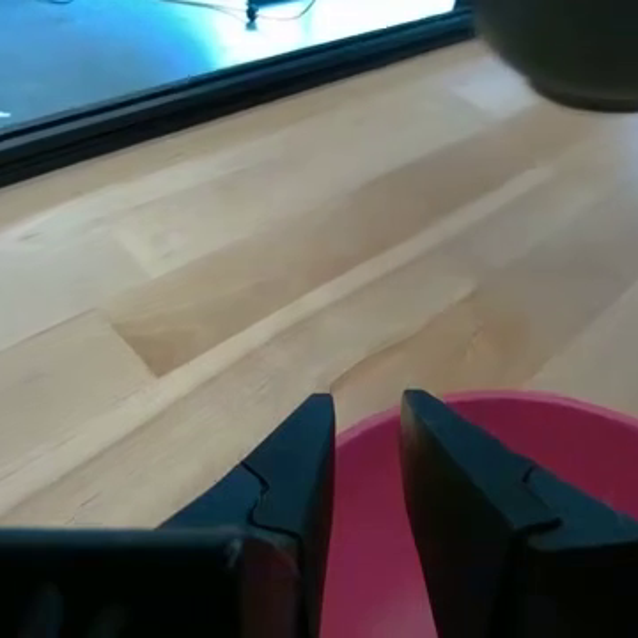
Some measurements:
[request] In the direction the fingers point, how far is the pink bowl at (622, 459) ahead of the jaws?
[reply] 0.026 m.
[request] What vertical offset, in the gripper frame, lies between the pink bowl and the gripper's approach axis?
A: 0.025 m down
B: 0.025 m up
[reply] A
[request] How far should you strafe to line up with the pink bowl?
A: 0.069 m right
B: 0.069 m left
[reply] A
